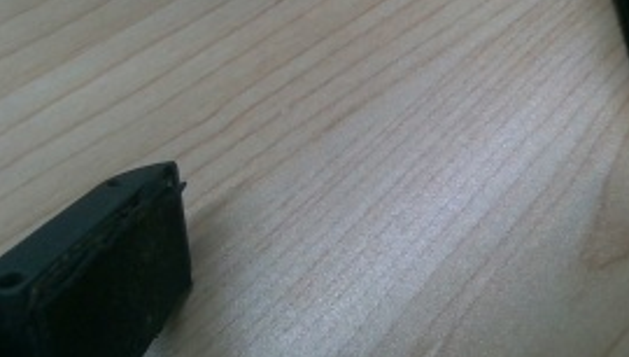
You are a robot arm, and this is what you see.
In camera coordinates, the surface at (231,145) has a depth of 11.0 centimetres.
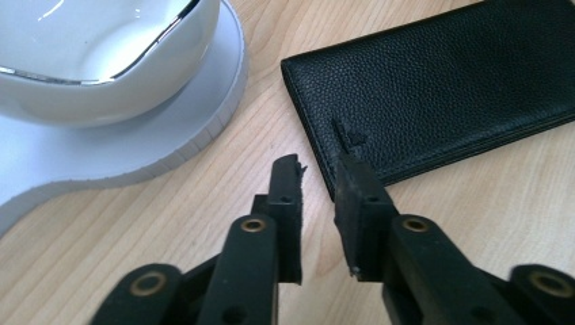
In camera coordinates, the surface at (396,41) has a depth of 18.2 centimetres.
